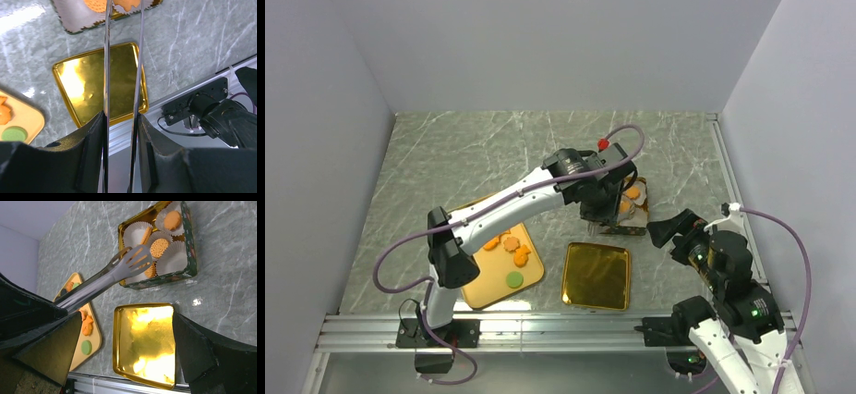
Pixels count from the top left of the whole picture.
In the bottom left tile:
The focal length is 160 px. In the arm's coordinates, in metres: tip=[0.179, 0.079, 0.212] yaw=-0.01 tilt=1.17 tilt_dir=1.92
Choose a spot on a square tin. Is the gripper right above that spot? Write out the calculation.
Square tin: at (164, 278)
Where the gripper would land: (198, 319)
Error right in the picture ≈ -0.047 m
Error up in the picture ≈ 0.082 m
Picture right, in the arm's axes = (cos(yaw), sin(yaw)) = (cos(-0.01), sin(-0.01)) = (1.000, -0.010)
Picture up, in the arm's axes = (-sin(yaw), cos(yaw)) = (0.010, 1.000)
Move = error right × picture right + error up × picture up = -0.047 × (1.000, -0.010) + 0.082 × (0.010, 1.000) = (-0.046, 0.082) m
Goal = tip + move = (0.179, 0.079) + (-0.046, 0.082) = (0.133, 0.161) m
Distance to move = √((-0.046)² + 0.082²) = 0.094 m
Lined up (within 0.02 m)? 0.094 ≥ 0.02, so no
